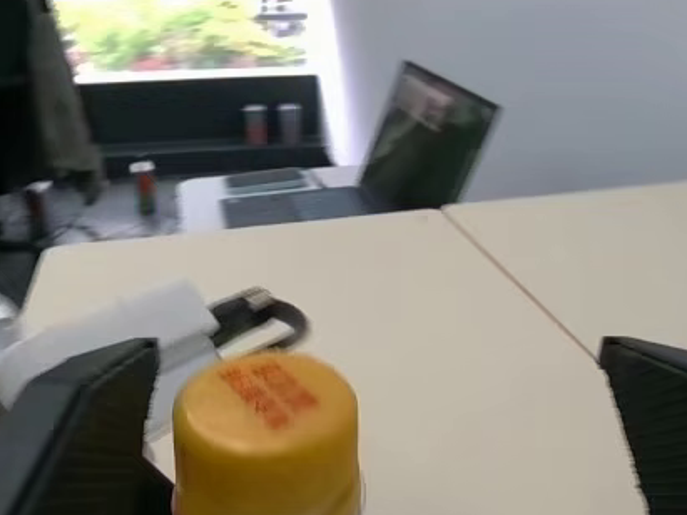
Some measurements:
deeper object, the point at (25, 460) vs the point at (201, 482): the point at (201, 482)
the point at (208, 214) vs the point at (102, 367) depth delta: 0.895 metres
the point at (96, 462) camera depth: 0.072 metres
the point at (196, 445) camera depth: 0.082 metres
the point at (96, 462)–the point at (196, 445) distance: 0.014 metres
